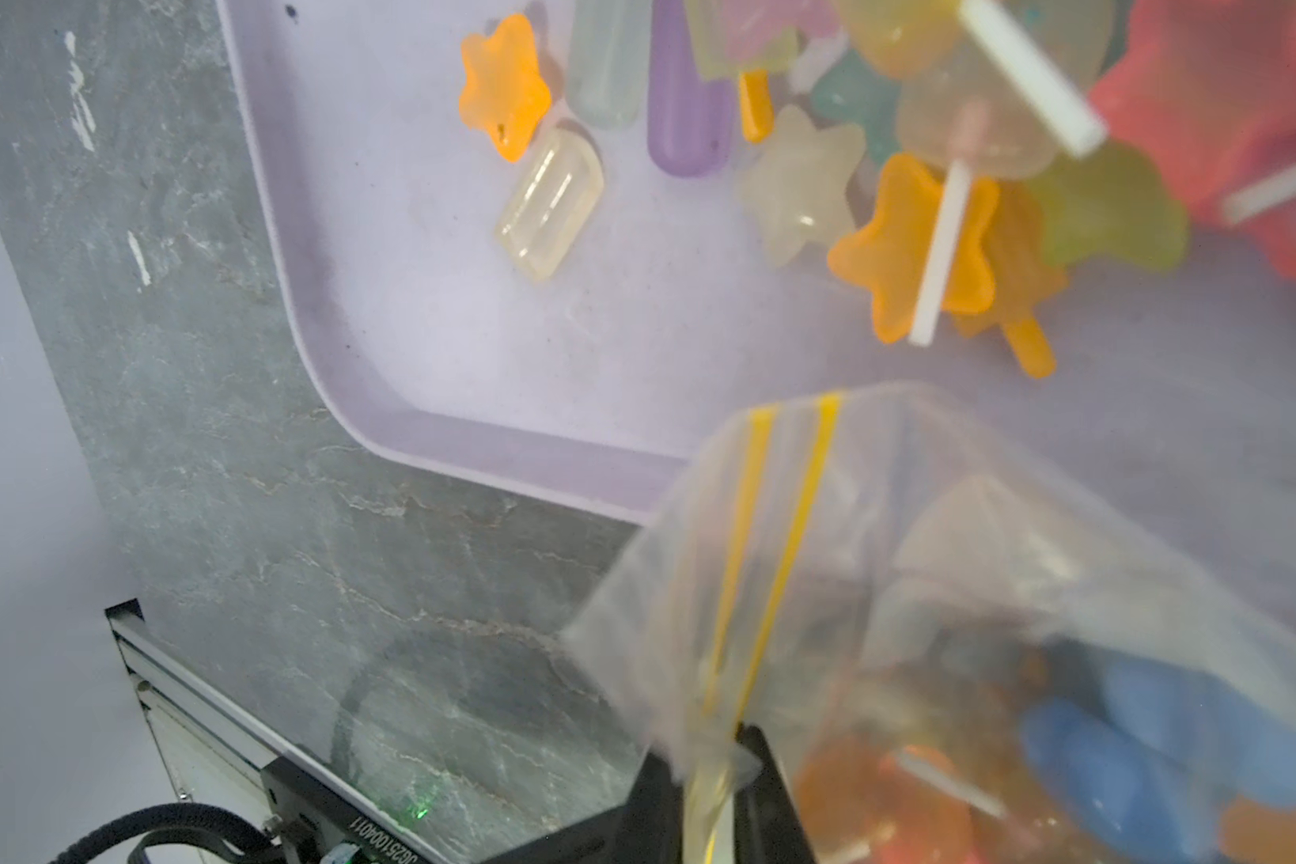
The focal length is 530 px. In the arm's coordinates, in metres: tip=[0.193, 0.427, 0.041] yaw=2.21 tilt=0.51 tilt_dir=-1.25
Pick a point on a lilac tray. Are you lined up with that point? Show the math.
Lilac tray: at (554, 391)
Where the gripper would land: (764, 667)
Error right in the picture: about -0.054 m
Error up in the picture: about 0.054 m
Picture right, in the arm's axes = (cos(yaw), sin(yaw)) = (cos(2.21), sin(2.21)) = (-0.597, 0.803)
Picture up, in the arm's axes = (-sin(yaw), cos(yaw)) = (-0.803, -0.597)
Move = error right * picture right + error up * picture up = -0.054 * (-0.597, 0.803) + 0.054 * (-0.803, -0.597) = (-0.011, -0.076) m
New position = tip + move = (0.193, 0.427) + (-0.011, -0.076) = (0.182, 0.351) m
Distance to move = sqrt((-0.011)^2 + (-0.076)^2) = 0.077 m
Lined up (within 0.02 m)? 0.077 >= 0.02, so no
